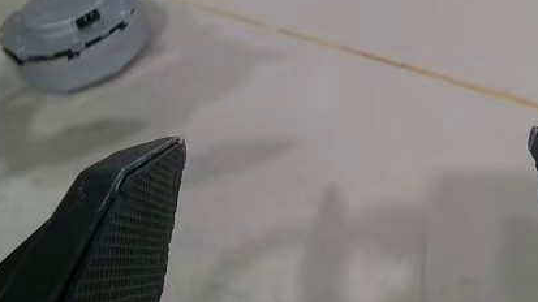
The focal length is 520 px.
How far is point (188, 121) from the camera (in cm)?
28.6
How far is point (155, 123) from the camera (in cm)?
29.2
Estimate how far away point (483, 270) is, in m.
0.192
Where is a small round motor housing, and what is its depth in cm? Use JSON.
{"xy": [76, 33], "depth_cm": 30.7}
